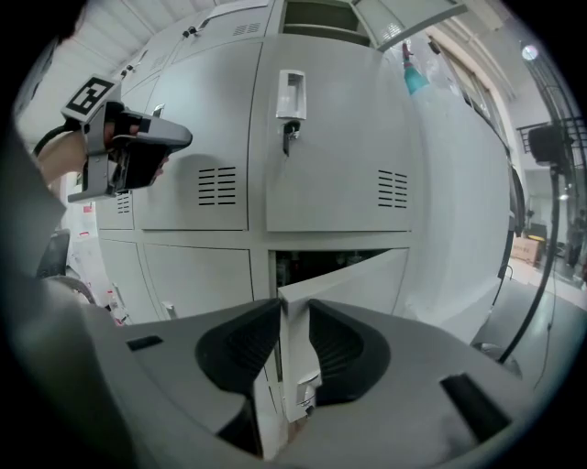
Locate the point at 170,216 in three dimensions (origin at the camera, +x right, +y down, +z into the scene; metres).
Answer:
(-0.221, -0.027, 0.201)

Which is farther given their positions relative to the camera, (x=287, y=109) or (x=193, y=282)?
(x=193, y=282)

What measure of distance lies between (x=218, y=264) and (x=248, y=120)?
9.52 inches

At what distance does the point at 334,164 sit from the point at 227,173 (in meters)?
0.16

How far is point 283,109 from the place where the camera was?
6.37 inches

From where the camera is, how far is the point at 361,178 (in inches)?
7.36

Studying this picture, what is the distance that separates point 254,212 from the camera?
0.669 ft

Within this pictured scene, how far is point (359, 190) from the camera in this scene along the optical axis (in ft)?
0.62

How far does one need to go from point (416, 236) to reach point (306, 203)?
0.22 meters

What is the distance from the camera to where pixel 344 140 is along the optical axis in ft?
0.58

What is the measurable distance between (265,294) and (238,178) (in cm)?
19.6

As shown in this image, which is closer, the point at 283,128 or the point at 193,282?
the point at 283,128

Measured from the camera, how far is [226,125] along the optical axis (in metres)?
0.18

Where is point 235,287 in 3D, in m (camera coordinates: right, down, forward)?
(-0.100, 0.097, 0.222)

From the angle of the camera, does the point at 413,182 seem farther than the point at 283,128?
Yes

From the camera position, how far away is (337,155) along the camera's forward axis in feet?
0.59

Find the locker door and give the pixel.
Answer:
[353,274]

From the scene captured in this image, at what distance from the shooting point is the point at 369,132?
176 mm
